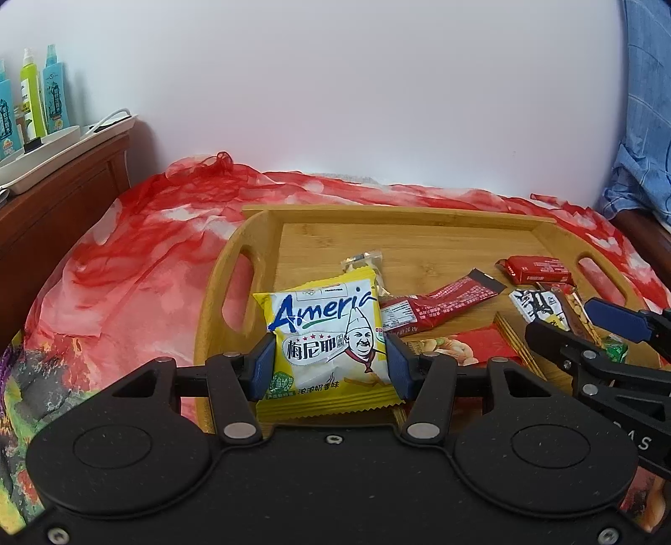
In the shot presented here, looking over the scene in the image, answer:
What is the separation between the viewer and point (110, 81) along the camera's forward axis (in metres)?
0.405

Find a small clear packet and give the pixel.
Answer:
(365, 263)

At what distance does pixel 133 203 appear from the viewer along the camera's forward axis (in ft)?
1.316

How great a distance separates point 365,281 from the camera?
173 mm

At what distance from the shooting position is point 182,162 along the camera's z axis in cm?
48.7

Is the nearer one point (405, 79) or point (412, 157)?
point (405, 79)

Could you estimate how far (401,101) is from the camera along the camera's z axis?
0.449 m

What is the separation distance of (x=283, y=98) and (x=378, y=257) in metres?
0.353

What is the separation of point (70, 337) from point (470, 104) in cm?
61.0

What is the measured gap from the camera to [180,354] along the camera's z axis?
0.190 m

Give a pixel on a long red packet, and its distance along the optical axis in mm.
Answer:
(440, 302), 204 mm

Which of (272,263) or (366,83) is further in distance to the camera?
(366,83)

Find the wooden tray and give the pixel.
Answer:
(399, 218)

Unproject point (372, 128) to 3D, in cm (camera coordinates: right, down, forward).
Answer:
(6.4, -22.4, 47.9)

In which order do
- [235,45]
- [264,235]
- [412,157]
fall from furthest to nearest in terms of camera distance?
[412,157] → [235,45] → [264,235]

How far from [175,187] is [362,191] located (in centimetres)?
29.9

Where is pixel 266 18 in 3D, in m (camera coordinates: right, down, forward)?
(-0.104, -0.384, 0.368)

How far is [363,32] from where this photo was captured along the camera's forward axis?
382 millimetres

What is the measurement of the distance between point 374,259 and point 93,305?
0.262 metres

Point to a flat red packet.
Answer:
(466, 348)

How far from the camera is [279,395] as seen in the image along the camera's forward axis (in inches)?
5.23

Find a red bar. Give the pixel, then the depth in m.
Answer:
(536, 268), 0.243 m
